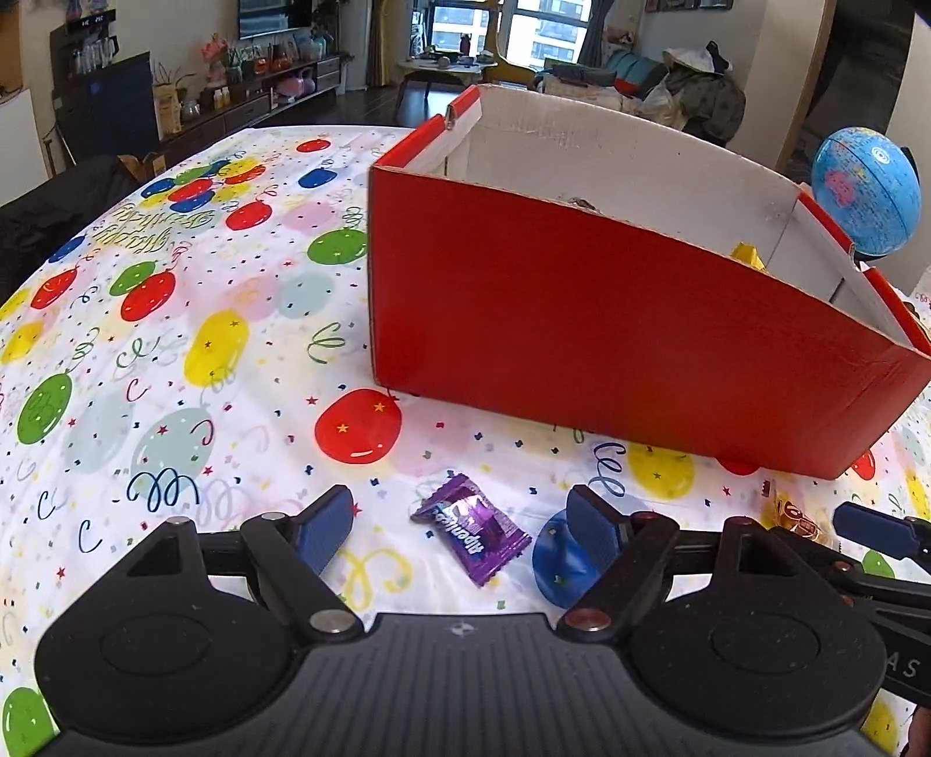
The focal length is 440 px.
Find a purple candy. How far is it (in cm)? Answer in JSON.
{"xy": [473, 527], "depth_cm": 15.5}
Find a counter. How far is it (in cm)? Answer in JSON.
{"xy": [175, 361], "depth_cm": 19.8}
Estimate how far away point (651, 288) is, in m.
0.129
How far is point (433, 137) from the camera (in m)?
0.171
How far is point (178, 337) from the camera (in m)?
0.210
